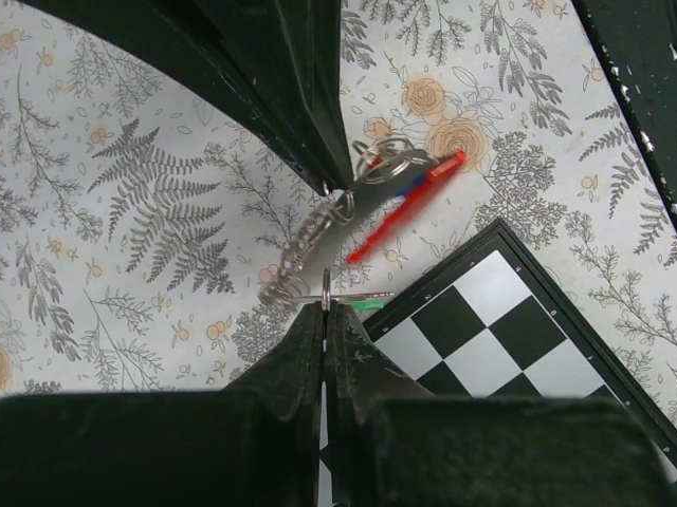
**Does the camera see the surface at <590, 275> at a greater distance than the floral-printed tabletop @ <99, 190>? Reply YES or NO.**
NO.

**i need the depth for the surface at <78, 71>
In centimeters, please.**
36.5

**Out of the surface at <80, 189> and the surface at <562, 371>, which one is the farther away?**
surface at <80, 189>

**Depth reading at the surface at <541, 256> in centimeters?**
30.9

